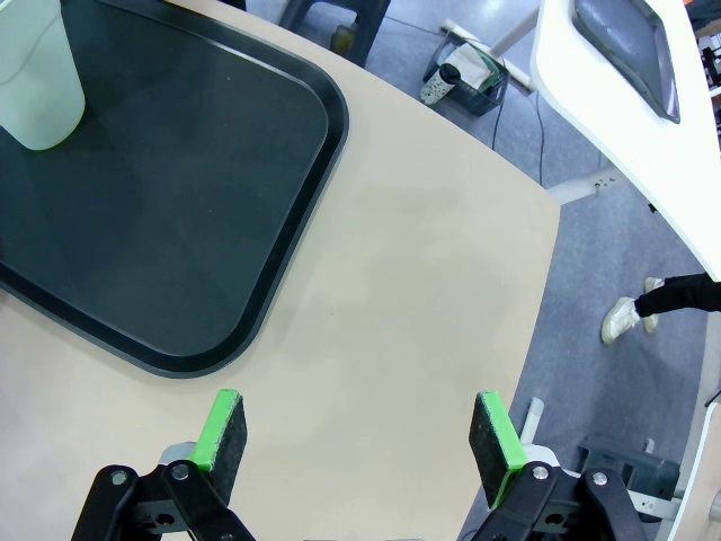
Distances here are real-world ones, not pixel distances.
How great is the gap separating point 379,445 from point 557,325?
4.600 feet

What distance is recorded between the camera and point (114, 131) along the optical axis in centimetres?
25.5

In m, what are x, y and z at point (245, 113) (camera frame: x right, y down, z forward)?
(-0.092, -0.131, 0.292)

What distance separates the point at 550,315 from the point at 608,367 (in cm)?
47.1

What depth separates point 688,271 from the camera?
6.426 feet

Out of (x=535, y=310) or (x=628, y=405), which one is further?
(x=628, y=405)

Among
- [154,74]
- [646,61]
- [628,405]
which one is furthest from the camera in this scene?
[628,405]

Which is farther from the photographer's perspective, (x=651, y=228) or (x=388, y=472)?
(x=651, y=228)

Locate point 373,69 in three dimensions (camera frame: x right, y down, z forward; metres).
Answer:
(0.042, -0.767, 1.343)

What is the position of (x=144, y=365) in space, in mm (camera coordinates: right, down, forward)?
(-143, 56, 238)

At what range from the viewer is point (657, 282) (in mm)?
1751

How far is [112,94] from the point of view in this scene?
256mm

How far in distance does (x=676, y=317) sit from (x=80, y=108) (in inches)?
103.16

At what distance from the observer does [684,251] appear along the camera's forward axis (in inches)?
77.31

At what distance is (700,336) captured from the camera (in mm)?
1960

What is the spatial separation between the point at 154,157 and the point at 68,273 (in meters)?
0.107

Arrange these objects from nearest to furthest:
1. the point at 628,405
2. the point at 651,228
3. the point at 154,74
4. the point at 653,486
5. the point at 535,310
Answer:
the point at 154,74 < the point at 535,310 < the point at 653,486 < the point at 628,405 < the point at 651,228

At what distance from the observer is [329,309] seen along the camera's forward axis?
0.303m

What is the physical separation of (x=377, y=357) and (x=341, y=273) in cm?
7.1

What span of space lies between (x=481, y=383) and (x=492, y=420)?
9.78 inches

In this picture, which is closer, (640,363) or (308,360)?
(308,360)

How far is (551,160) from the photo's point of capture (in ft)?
5.302

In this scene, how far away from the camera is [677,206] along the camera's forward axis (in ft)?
1.693
